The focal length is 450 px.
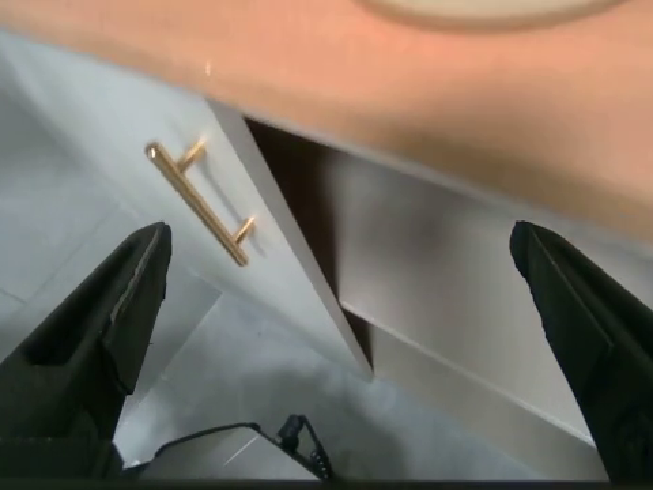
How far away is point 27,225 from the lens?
0.620m

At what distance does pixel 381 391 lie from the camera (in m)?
0.849

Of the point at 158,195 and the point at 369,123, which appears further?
the point at 158,195

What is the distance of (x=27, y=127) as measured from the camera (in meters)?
0.564

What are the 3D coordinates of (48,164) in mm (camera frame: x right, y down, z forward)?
(-387, -113, 606)

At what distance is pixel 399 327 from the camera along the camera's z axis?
0.491 m

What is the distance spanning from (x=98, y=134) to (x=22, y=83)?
3.74 inches

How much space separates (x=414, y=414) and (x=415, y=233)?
1.403 feet

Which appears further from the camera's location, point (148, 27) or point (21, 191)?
point (21, 191)

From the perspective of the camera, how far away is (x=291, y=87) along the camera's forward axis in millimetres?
168

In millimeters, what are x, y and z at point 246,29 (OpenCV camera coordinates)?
(-34, -93, 191)

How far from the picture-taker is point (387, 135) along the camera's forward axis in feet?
0.483

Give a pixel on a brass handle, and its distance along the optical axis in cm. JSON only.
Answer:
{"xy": [202, 204], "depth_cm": 32.1}

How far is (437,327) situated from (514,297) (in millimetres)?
86

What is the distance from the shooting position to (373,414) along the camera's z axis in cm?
83.2

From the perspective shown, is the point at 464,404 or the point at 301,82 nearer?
the point at 301,82

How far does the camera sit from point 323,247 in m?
0.573

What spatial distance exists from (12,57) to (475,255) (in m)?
0.493
